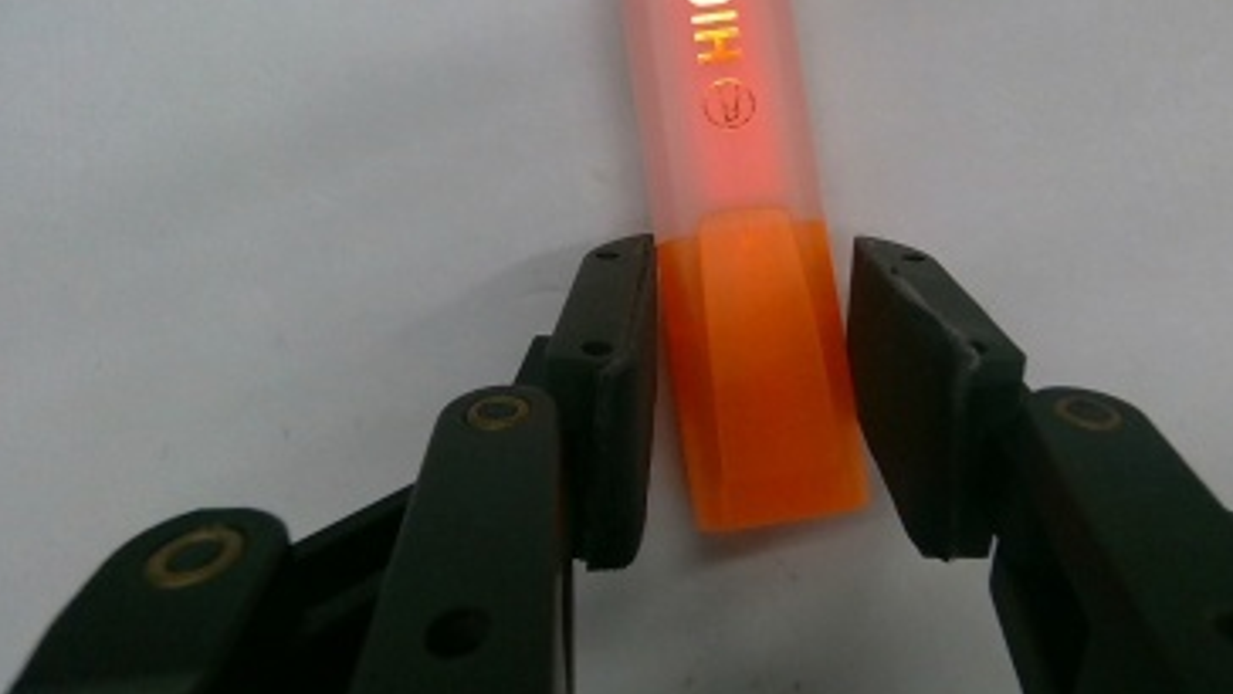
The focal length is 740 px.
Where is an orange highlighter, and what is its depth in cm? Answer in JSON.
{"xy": [746, 269], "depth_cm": 9.3}
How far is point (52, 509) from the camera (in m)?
0.104
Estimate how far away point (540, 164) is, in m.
0.113
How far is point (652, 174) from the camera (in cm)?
9.9
